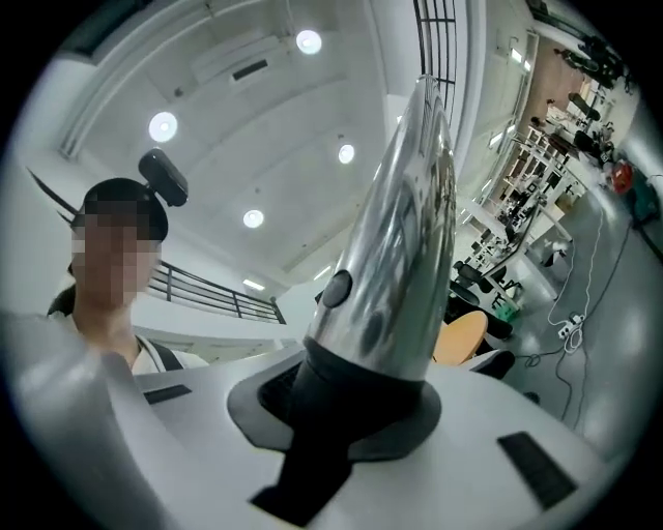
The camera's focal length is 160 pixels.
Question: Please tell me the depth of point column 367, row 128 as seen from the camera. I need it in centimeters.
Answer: 419.6 cm

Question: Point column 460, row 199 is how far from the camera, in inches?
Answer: 139.8 in

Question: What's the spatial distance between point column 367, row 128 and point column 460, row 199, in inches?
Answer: 146.7 in

